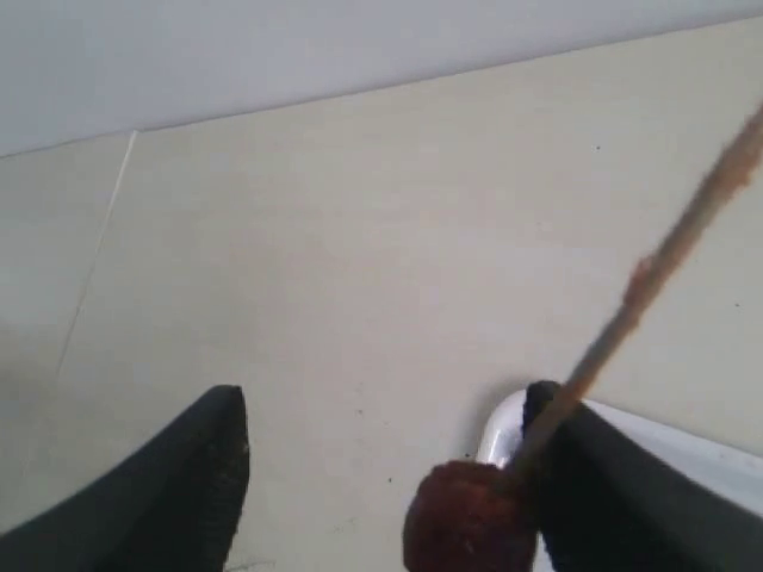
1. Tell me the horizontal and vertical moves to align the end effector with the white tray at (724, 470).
135mm right, 84mm down.
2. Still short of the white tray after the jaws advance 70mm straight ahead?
Yes.
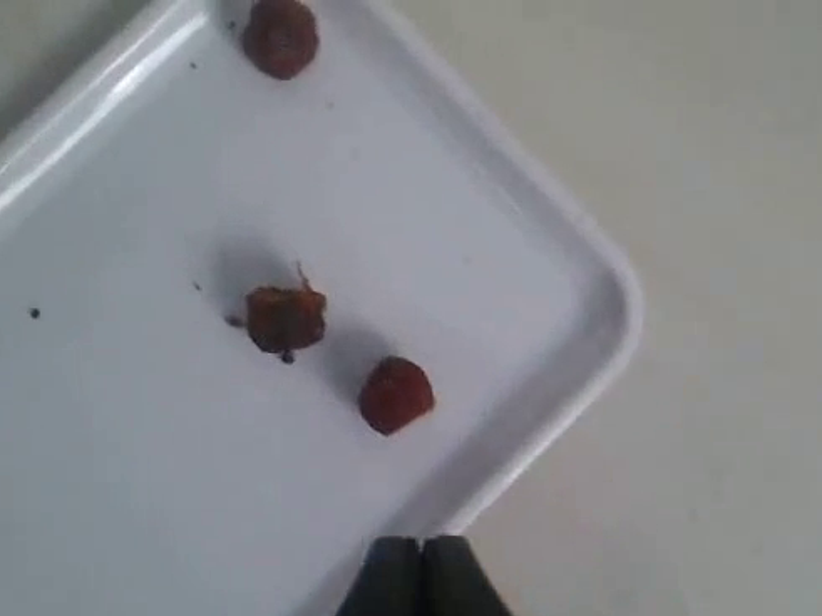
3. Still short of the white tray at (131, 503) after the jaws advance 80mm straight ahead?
Yes.
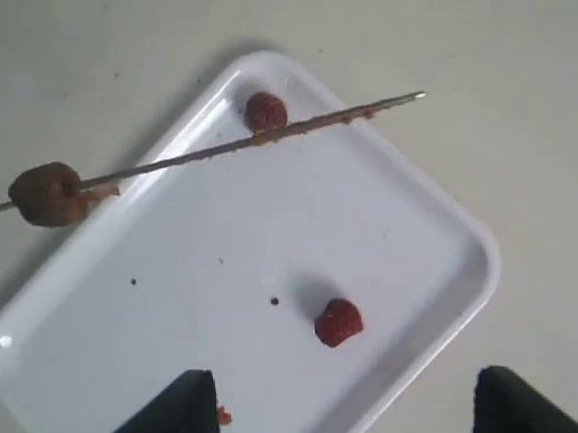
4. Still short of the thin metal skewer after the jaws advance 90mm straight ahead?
Yes.
